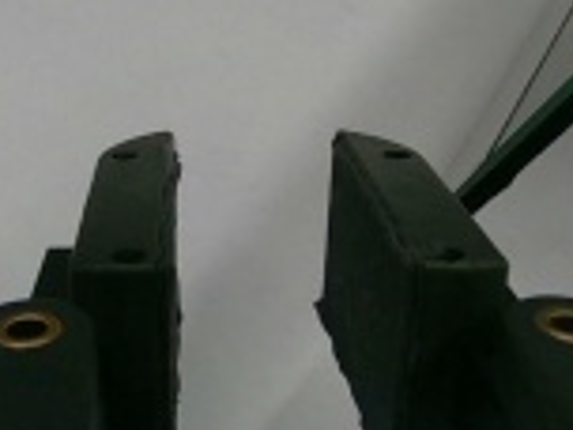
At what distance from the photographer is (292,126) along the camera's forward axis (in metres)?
0.191

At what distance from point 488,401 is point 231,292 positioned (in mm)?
85

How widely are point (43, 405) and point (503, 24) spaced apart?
189 mm

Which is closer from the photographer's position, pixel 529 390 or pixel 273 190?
pixel 529 390

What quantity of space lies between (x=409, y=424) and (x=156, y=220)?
0.112 feet

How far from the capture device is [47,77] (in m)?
0.190

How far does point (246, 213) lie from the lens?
0.173 m

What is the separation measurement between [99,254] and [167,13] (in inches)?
5.52

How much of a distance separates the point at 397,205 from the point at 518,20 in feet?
0.497

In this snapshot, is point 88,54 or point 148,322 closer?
point 148,322

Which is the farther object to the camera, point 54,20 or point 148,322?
point 54,20

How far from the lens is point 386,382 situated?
87 millimetres

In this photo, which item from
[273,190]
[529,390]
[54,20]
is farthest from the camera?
[54,20]

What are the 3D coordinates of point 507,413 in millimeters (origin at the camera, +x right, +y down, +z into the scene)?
(20, 18, 76)

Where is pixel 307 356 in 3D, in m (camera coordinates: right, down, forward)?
(0.003, 0.027, 0.154)

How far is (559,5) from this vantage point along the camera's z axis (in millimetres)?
232

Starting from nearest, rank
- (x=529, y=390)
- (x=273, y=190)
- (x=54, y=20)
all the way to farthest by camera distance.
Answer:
(x=529, y=390) → (x=273, y=190) → (x=54, y=20)

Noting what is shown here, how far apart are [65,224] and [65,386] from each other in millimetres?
102

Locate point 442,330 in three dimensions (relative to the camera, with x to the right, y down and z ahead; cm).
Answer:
(1.5, 1.1, 8.2)

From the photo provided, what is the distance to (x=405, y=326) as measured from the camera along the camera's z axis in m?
0.082

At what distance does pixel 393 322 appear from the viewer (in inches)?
3.32

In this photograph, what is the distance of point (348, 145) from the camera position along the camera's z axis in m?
0.108

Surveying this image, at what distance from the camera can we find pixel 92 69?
0.636 ft
